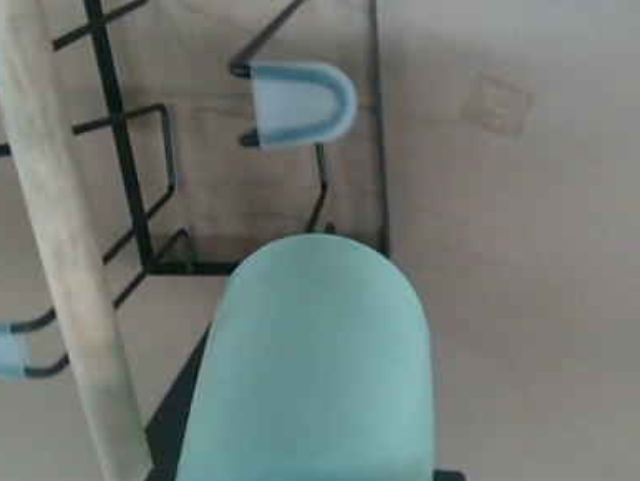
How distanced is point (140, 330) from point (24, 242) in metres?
0.08

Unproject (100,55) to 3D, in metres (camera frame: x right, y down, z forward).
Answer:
(-0.103, -0.087, 0.310)

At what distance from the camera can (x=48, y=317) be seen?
0.634ft

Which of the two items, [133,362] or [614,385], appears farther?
[133,362]

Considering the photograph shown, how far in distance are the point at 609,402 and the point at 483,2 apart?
0.23 m

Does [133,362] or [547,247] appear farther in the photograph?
[133,362]

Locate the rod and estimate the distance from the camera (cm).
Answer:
[43,181], 14.6 cm

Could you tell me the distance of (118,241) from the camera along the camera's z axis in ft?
1.11

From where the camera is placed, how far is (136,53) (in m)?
0.31

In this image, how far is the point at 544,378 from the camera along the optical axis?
0.35m

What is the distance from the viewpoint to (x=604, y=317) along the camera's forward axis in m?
0.33

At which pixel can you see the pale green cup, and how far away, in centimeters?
[299,432], 13.2 centimeters

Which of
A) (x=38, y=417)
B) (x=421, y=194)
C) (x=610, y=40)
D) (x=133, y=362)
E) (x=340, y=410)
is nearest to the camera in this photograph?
(x=340, y=410)

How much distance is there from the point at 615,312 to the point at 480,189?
10.0 cm

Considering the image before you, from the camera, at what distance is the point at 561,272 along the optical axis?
322mm

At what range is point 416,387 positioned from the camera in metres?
0.16

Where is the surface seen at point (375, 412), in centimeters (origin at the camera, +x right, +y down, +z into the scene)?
(1.2, 3.8, 14.1)

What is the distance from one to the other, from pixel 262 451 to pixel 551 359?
255mm

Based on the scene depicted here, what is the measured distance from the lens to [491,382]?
354 mm
